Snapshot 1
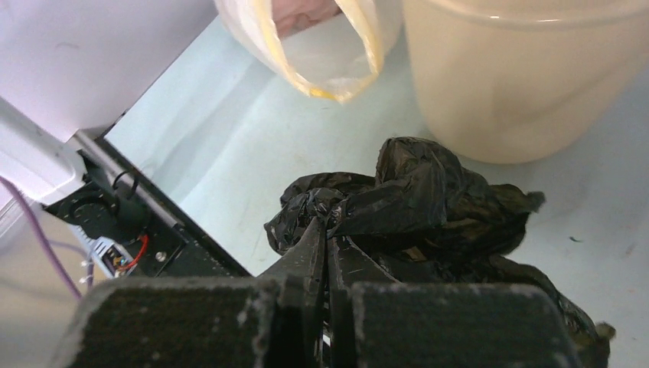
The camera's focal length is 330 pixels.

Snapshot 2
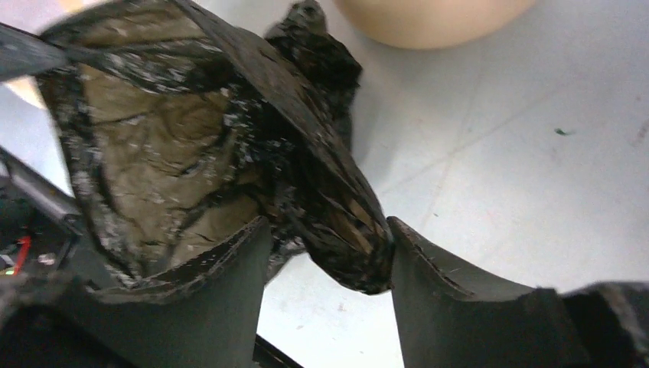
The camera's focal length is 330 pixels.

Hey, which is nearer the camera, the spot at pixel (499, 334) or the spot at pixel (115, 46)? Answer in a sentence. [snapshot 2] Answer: The nearer one is the spot at pixel (499, 334).
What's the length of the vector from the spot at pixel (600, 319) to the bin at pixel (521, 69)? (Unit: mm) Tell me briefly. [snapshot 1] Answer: 260 millimetres
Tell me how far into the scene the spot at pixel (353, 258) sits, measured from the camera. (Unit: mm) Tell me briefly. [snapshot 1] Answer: Somewhere near 93 millimetres.
